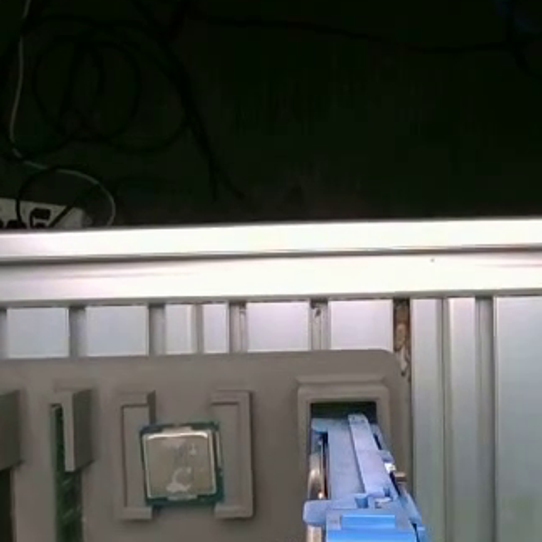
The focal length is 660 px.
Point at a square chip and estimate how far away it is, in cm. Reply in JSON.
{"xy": [183, 465], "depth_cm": 30.5}
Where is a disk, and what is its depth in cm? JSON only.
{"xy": [365, 529], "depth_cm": 12.9}
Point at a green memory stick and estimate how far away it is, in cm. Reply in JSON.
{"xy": [67, 529], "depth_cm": 30.6}
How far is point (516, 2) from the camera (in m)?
1.148
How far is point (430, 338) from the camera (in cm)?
32.3
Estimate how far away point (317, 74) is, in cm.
115.7
